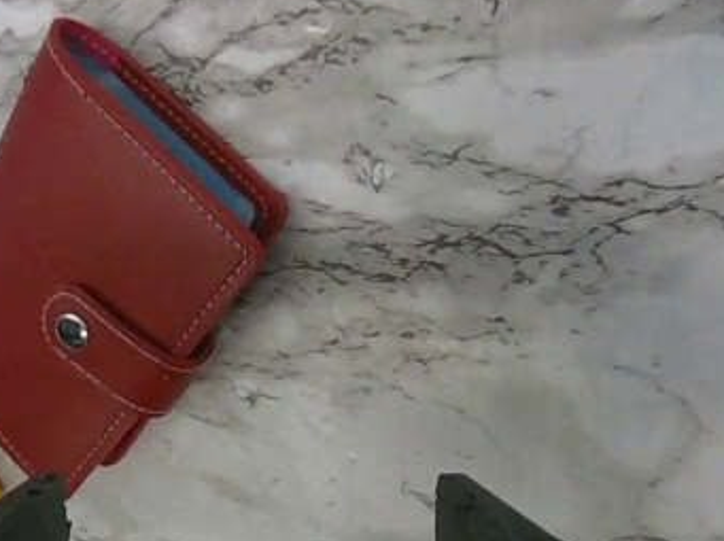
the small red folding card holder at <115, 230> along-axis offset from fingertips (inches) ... 3
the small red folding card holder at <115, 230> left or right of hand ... left
